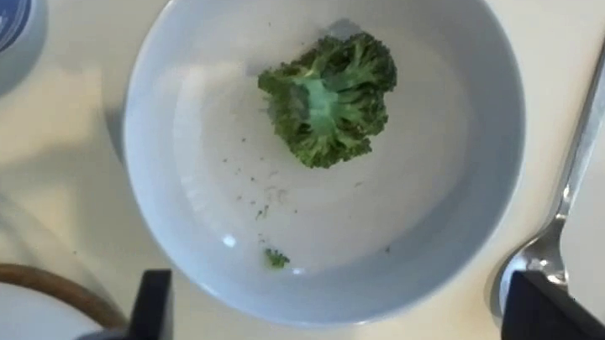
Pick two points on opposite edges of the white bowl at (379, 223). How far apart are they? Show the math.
True size ~ 18.0 cm
Opposite edges: (124, 125), (523, 125)
Apparent size = 523 - 124 = 399 px
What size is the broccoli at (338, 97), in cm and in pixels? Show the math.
True size ~ 6.6 cm
Opposite edges: (272, 122), (396, 76)
Apparent size = sqrt((396 - 272)**2 + (122 - 76)**2) = 132 px
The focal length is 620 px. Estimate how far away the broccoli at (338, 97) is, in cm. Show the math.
Depth = focal length * true size / apparent size = 620 * 6.6 / 132 = 31.0 cm
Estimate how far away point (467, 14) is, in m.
0.275
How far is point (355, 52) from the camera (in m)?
0.303
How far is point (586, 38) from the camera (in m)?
0.318
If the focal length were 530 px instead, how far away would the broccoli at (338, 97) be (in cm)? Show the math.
Depth = focal length * true size / apparent size = 530 * 6.6 / 132 = 26.5 cm
